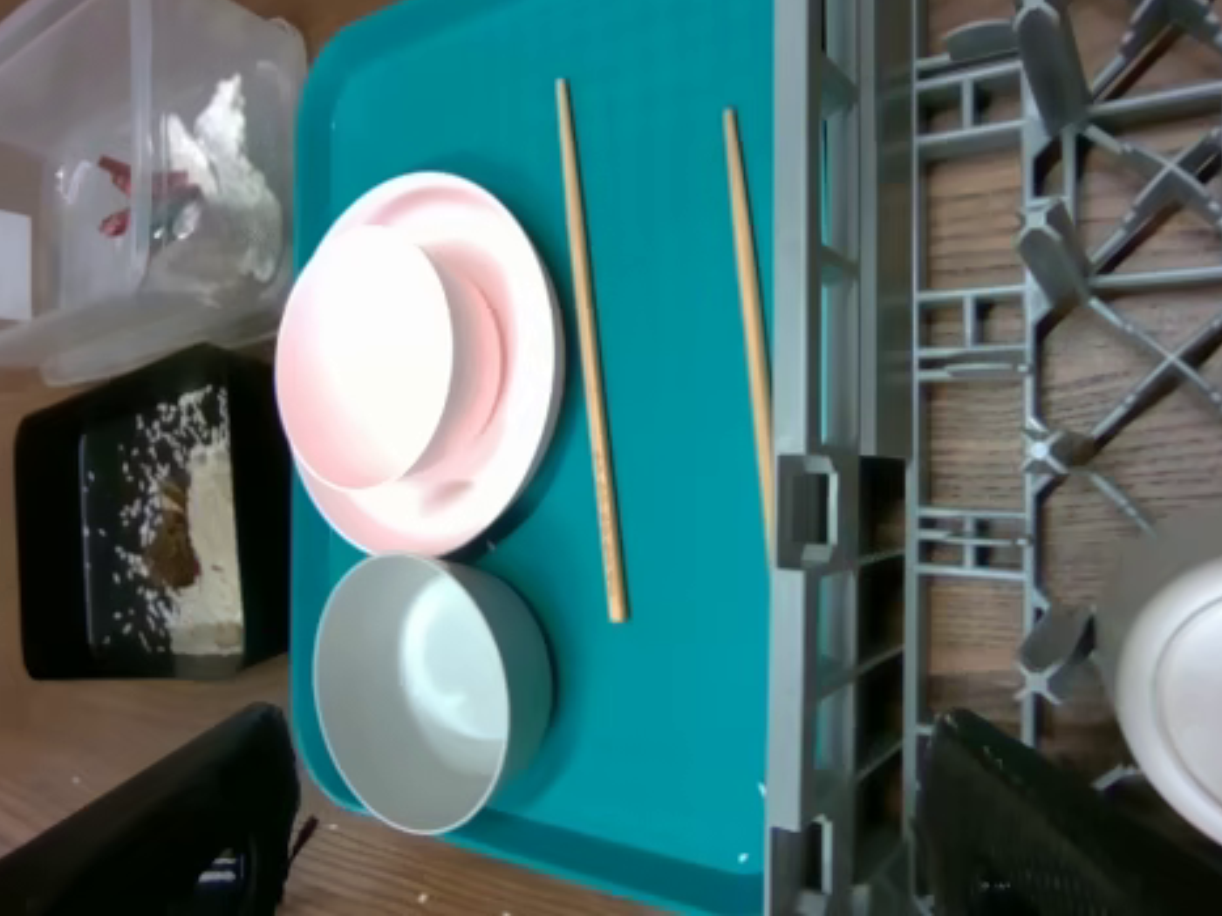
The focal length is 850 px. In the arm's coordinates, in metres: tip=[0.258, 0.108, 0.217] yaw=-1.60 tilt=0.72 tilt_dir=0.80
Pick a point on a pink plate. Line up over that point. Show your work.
Pink plate: pixel (417, 514)
Going straight down, the gripper lands at: (964, 568)
Gap right in the picture ~ -0.249 m
Gap up in the picture ~ 0.008 m
Picture right, in the arm's axes = (cos(yaw), sin(yaw)) = (cos(-1.60), sin(-1.60)) = (-0.029, -1.000)
Picture up, in the arm's axes = (-sin(yaw), cos(yaw)) = (1.000, -0.029)
Move = gap right * picture right + gap up * picture up = -0.249 * (-0.029, -1.000) + 0.008 * (1.000, -0.029) = (0.015, 0.249) m
Target = tip + move = (0.258, 0.108) + (0.015, 0.249) = (0.273, 0.357) m
Length of the move = sqrt(0.015**2 + 0.249**2) = 0.249 m
Lined up already (within 0.02 m)? 0.249 >= 0.02, so no
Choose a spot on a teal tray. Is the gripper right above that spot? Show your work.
Teal tray: pixel (631, 810)
Going straight down, the gripper lands at: (964, 568)
Gap right in the picture ~ -0.133 m
Gap up in the picture ~ -0.112 m
Picture right, in the arm's axes = (cos(yaw), sin(yaw)) = (cos(-1.60), sin(-1.60)) = (-0.029, -1.000)
Picture up, in the arm's axes = (-sin(yaw), cos(yaw)) = (1.000, -0.029)
Move = gap right * picture right + gap up * picture up = -0.133 * (-0.029, -1.000) + (-0.112) * (1.000, -0.029) = (-0.108, 0.136) m
Target = tip + move = (0.258, 0.108) + (-0.108, 0.136) = (0.150, 0.244) m
Length of the move = sqrt((-0.108)**2 + 0.136**2) = 0.174 m
Lined up (within 0.02 m)? 0.174 >= 0.02, so no
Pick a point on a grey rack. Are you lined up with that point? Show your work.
Grey rack: pixel (859, 82)
Going straight down, the gripper lands at: (964, 568)
Gap right in the picture ~ -0.020 m
Gap up in the picture ~ 0.146 m
Picture right, in the arm's axes = (cos(yaw), sin(yaw)) = (cos(-1.60), sin(-1.60)) = (-0.029, -1.000)
Picture up, in the arm's axes = (-sin(yaw), cos(yaw)) = (1.000, -0.029)
Move = gap right * picture right + gap up * picture up = -0.020 * (-0.029, -1.000) + 0.146 * (1.000, -0.029) = (0.147, 0.016) m
Target = tip + move = (0.258, 0.108) + (0.147, 0.016) = (0.405, 0.124) m
Length of the move = sqrt(0.147**2 + 0.016**2) = 0.148 m
Lined up (within 0.02 m)? 0.148 >= 0.02, so no
